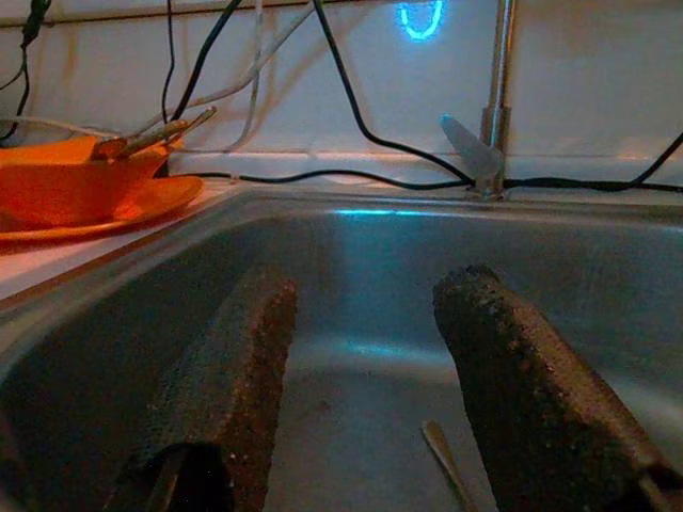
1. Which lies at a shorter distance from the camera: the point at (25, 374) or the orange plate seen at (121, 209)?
point at (25, 374)
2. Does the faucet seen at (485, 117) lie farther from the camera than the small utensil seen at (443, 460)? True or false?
True
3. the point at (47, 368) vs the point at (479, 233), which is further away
point at (479, 233)
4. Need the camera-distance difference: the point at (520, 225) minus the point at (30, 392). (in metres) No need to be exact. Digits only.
0.20
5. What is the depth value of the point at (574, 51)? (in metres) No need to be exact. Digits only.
0.42
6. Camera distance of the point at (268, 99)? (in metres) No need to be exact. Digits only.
0.52
